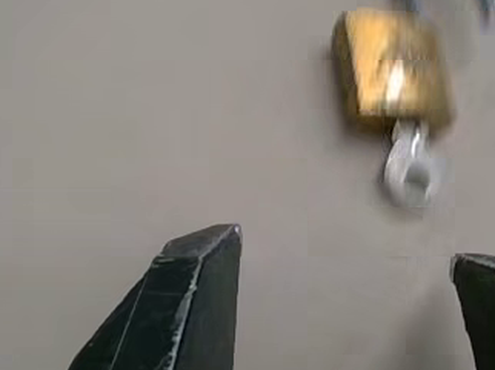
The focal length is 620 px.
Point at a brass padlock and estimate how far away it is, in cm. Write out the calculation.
Position in the image: (391, 69)
Edges: (333, 42), (448, 80)
Size in pixels = sqrt((448 - 333)**2 + (80 - 42)**2) = 121 px
Actual size ~ 2.6 cm
Depth = focal length * actual size / size in pixels = 620 * 2.6 / 121 = 13.3 cm
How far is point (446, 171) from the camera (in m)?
0.129
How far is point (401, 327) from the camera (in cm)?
11.3
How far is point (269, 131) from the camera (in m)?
0.123
